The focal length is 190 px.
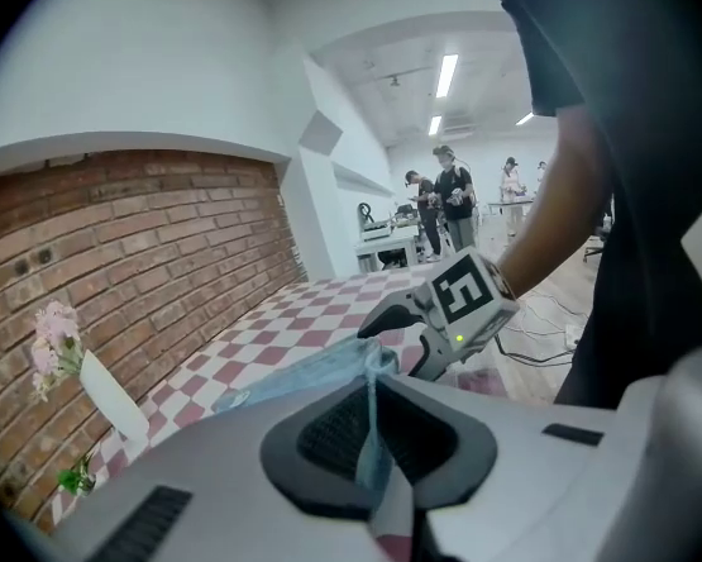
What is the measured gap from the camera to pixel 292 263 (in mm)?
1107

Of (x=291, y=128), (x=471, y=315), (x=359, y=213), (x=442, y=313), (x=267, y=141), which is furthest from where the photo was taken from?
(x=359, y=213)

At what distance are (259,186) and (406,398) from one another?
3.645ft

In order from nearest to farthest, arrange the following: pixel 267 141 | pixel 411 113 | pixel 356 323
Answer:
pixel 356 323, pixel 267 141, pixel 411 113

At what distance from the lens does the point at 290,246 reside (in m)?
1.104

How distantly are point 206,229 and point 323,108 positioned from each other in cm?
89.4

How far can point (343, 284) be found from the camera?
0.779 metres

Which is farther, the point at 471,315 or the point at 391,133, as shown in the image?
the point at 391,133

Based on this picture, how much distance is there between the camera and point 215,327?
2.047ft

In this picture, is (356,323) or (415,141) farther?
(415,141)

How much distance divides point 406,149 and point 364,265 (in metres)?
4.640

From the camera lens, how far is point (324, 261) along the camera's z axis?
1.138 m

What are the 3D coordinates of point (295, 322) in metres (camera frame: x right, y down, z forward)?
(-0.171, 0.126, 0.570)

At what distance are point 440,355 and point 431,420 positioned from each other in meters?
0.149

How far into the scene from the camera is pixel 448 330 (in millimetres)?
168

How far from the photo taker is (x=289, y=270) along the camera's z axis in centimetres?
107.0

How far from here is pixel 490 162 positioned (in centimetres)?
367.9

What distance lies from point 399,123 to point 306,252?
4600 mm

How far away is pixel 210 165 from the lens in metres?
0.632

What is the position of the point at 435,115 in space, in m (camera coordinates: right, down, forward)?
(1.879, -3.834, 3.287)

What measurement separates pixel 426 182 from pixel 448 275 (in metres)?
3.064

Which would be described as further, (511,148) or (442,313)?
(511,148)

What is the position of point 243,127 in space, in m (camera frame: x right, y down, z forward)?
(-0.472, -0.651, 0.629)
